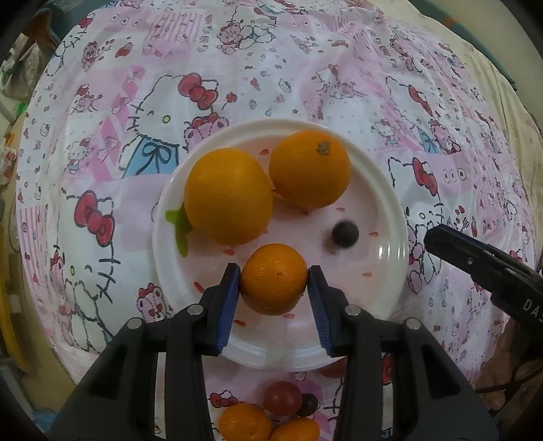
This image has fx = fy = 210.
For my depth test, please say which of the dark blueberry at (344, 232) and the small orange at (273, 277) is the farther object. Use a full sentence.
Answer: From the camera's viewpoint, the farther of the dark blueberry at (344, 232) and the small orange at (273, 277) is the dark blueberry.
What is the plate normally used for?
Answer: It is normally used for holding or serving food.
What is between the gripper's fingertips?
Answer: It is a small, round orange fruit.
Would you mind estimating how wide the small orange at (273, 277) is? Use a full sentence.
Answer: Measured across, the small orange at (273, 277) comes to 35 mm.
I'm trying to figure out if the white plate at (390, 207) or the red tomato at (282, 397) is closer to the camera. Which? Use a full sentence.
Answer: Looking at the white plate at (390, 207) and the red tomato at (282, 397), what sits nearer the lens is the red tomato.
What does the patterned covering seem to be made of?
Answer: Printed fabric
